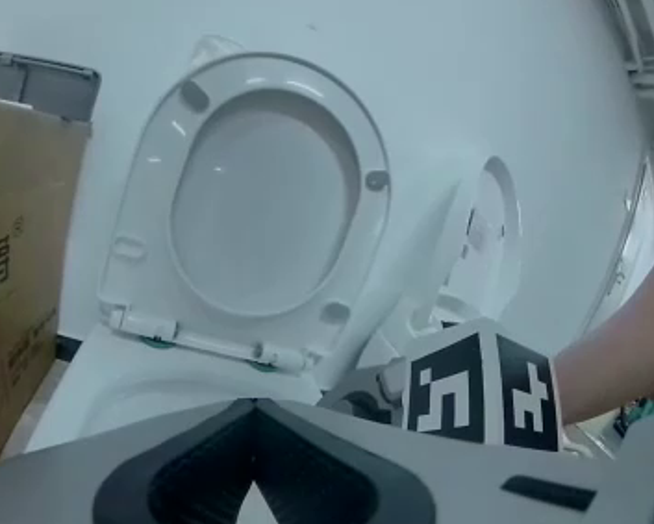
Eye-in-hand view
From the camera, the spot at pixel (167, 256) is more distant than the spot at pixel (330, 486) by 9.1 inches.
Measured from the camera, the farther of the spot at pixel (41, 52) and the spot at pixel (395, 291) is the spot at pixel (395, 291).
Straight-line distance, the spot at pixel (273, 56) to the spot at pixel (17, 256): 19.6 inches.
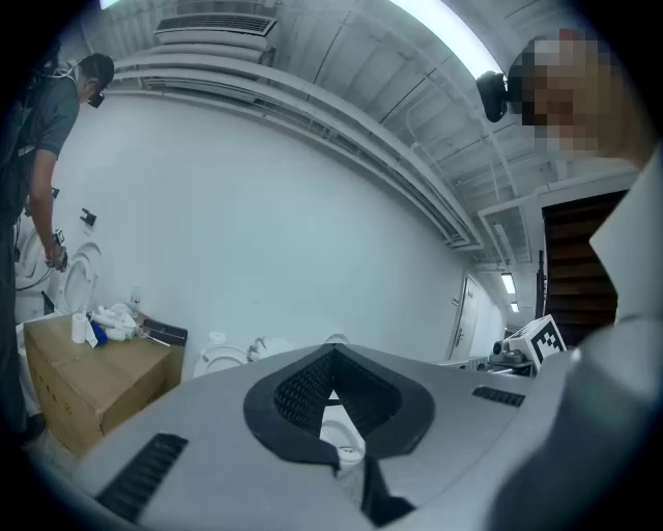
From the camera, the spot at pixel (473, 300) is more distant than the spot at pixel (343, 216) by 45.5 inches.
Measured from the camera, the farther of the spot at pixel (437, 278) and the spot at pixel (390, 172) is the spot at pixel (437, 278).
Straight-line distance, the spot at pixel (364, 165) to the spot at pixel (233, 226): 52.4 inches.
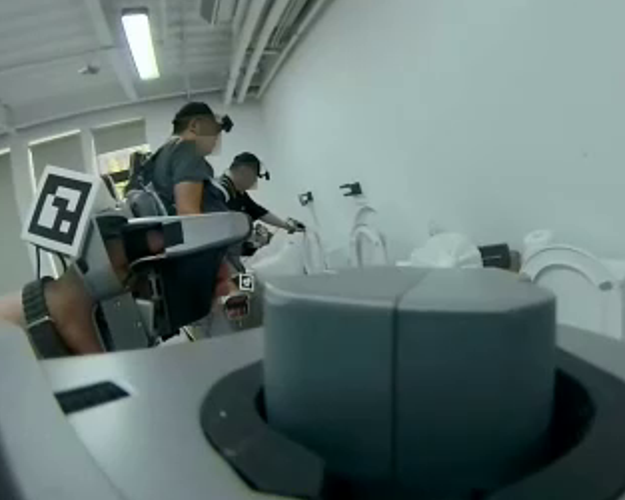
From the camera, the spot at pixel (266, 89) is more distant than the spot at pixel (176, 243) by 127.2 inches.
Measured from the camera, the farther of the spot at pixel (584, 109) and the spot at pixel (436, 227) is the spot at pixel (436, 227).
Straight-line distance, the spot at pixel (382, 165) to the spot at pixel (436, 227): 23.8 inches.
